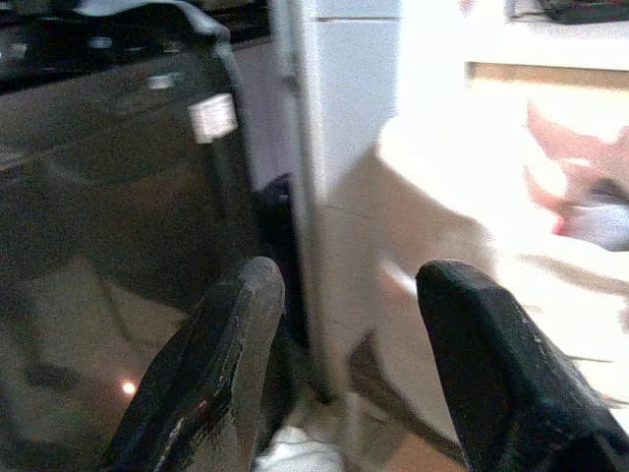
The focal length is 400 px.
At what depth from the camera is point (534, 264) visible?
26.5cm

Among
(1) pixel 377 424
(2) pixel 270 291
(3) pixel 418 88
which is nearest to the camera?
(2) pixel 270 291

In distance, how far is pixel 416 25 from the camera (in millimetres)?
426

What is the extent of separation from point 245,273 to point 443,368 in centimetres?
4.8

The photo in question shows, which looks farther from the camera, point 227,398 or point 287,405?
point 287,405

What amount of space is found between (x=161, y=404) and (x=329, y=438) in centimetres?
87.5

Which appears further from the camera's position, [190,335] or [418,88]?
[418,88]

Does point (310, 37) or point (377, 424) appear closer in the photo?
point (310, 37)

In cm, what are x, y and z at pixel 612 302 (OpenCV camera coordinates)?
(18.5, 4.2, 24.9)

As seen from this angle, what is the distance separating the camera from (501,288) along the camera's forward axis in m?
0.077

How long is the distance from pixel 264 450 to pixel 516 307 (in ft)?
2.900

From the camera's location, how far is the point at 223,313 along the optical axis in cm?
7.2

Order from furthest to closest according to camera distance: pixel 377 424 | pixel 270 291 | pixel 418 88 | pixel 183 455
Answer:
pixel 377 424, pixel 418 88, pixel 270 291, pixel 183 455

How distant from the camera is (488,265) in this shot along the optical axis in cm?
28.4

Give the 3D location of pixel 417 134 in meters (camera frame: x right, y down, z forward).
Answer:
(0.100, -0.102, 0.405)

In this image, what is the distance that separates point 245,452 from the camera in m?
0.070

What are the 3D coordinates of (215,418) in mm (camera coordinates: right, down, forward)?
(-15, 28, 60)

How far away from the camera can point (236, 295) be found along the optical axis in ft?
0.249

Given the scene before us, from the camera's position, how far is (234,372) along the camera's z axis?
0.064 meters

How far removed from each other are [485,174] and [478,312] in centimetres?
46.8

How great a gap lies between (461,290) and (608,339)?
0.248 metres

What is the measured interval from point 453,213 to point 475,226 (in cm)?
2.1

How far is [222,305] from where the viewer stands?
2.90 inches
